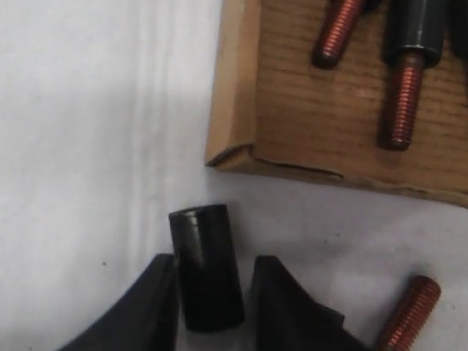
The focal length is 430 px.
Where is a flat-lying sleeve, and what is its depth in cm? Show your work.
Location: (205, 240)
Endpoints: (196, 207), (217, 331)
Span in pixels = sqrt((217 - 196)^2 + (331 - 207)^2) = 126 px
Real span: about 3.4 cm
Depth = focal length * real span / span in pixels = 430 * 3.4 / 126 = 11.6 cm
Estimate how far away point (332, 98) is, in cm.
14.4
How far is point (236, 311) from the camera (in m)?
0.118
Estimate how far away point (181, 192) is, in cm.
13.3
